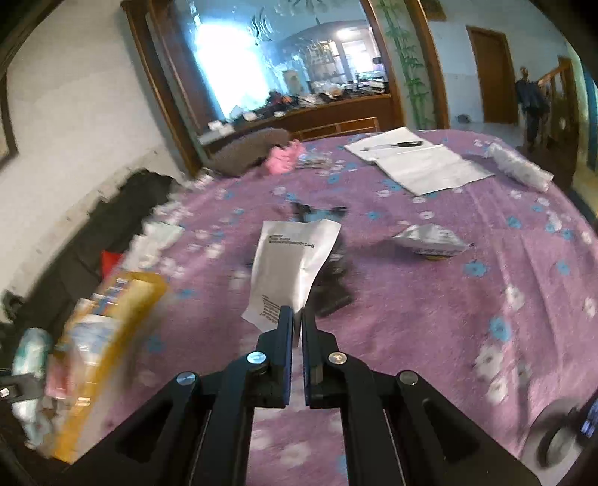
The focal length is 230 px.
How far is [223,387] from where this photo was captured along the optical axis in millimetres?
61

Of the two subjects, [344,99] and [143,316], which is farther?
[344,99]

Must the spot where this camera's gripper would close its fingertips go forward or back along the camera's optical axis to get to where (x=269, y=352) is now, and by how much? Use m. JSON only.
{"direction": "back", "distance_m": 0.047}

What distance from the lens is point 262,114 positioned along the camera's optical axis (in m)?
1.137

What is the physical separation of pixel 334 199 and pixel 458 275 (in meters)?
0.211

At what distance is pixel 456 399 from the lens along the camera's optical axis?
0.096 meters

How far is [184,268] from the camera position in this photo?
300 mm

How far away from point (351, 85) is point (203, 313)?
1.198 metres

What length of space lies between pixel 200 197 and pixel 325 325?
475mm

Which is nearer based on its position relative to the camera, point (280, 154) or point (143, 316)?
point (143, 316)

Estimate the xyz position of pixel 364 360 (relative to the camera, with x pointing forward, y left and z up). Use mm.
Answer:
(146, -48, -76)

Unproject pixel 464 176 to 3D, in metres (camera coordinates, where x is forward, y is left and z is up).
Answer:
(0.283, -0.271, 0.123)

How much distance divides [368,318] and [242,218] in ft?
0.870

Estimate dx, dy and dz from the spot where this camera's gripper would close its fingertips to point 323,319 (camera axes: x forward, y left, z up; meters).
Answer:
(0.055, -0.021, -0.018)

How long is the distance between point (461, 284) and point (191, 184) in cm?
132.2

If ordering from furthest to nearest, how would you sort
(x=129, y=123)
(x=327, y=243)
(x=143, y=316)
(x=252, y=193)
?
(x=129, y=123) → (x=252, y=193) → (x=143, y=316) → (x=327, y=243)

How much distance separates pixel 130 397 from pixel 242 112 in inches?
53.96

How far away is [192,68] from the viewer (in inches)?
41.90

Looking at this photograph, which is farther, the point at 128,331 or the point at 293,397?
the point at 128,331

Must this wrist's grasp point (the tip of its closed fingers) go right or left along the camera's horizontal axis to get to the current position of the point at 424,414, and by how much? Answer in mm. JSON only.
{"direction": "right", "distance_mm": 36}

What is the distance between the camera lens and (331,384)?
0.226 ft

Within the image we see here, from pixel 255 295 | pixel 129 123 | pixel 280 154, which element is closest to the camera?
pixel 255 295

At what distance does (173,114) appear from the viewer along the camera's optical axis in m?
1.254

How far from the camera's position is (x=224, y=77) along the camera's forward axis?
122.2 centimetres

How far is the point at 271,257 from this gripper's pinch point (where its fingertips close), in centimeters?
4.2

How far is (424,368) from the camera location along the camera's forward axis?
0.406 ft

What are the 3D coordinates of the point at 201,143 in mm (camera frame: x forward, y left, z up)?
(1248, 598, 687)
